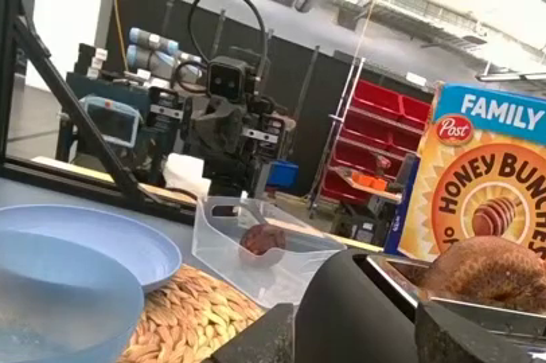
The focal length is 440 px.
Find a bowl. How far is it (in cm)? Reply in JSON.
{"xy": [11, 304], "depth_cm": 33.3}
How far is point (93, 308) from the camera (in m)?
0.346
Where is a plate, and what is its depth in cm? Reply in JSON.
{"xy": [89, 227], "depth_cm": 50.4}
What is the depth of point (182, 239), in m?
0.649
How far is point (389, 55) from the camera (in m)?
4.500
